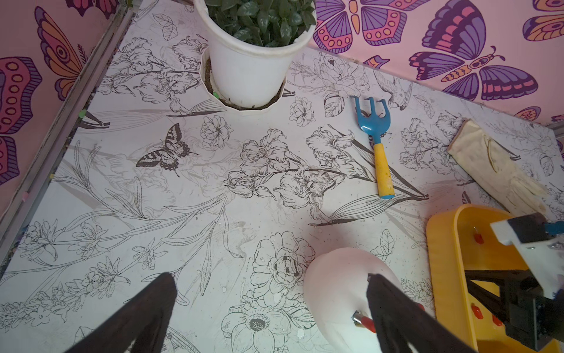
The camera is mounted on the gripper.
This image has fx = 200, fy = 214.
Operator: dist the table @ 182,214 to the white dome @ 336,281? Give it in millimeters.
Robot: 230 mm
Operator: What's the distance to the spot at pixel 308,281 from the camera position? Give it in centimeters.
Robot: 27.1 cm
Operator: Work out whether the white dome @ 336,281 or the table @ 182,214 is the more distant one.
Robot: The table
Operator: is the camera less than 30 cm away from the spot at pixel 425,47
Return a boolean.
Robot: False
